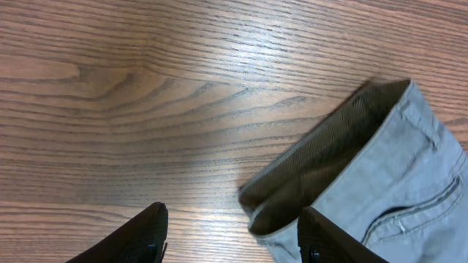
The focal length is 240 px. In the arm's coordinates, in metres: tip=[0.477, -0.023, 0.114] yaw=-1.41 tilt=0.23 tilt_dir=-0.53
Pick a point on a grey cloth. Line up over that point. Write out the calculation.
Grey cloth: pixel (376, 168)
Going straight down, the gripper lands at: (213, 133)
Error right in the picture ≈ 0.152 m
Error up in the picture ≈ -0.035 m
Picture right, in the arm's axes = (cos(yaw), sin(yaw)) = (cos(-1.41), sin(-1.41)) = (0.160, -0.987)
Picture up, in the arm's axes = (-sin(yaw), cos(yaw)) = (0.987, 0.160)
Move = error right × picture right + error up × picture up = 0.152 × (0.160, -0.987) + (-0.035) × (0.987, 0.160) = (-0.010, -0.156) m
New position = tip + move = (0.477, -0.023) + (-0.010, -0.156) = (0.467, -0.179) m
Length of the move = √((-0.010)² + (-0.156)²) = 0.156 m
Already lined up (within 0.02 m)? 0.156 ≥ 0.02, so no
